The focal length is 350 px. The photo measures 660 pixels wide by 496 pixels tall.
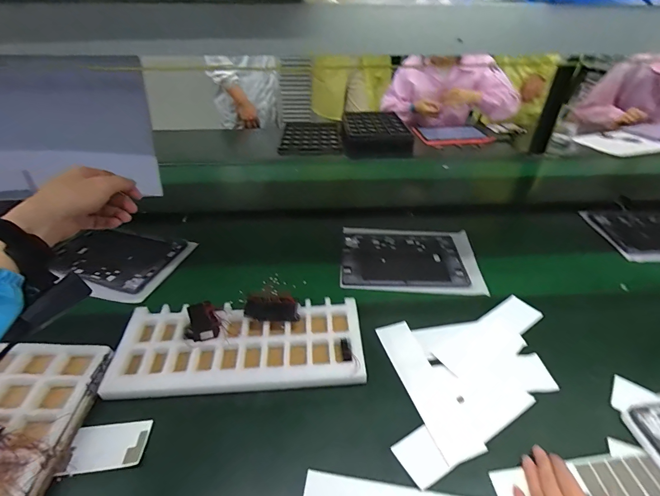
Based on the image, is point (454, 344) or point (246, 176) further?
point (246, 176)

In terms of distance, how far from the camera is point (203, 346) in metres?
0.539

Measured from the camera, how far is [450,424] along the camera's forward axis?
477mm

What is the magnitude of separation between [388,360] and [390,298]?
142 millimetres

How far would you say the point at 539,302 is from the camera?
0.642m

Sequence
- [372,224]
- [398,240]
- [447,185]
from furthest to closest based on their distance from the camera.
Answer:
[447,185] > [372,224] > [398,240]

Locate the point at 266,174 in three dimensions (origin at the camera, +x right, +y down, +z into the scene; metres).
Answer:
(-0.207, -0.241, 1.157)

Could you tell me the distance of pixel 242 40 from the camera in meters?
0.770

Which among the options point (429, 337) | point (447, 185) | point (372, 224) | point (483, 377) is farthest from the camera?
point (447, 185)

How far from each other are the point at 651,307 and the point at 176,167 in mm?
1155

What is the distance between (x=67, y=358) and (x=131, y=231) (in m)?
0.331

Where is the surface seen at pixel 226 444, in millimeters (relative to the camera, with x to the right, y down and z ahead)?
(-133, 253, 455)

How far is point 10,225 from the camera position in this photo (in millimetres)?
318

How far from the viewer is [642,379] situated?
1.737 ft

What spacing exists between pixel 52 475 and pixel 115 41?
0.515m

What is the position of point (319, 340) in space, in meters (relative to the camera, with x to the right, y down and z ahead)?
(-0.017, 0.145, 0.557)

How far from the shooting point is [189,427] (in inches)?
18.46

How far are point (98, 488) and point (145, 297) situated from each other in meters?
0.317

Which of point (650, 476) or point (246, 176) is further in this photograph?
point (246, 176)

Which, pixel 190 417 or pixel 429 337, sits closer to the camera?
pixel 190 417

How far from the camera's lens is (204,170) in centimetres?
108.7

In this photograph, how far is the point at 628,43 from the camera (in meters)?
1.406

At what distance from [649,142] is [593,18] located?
60.9 cm
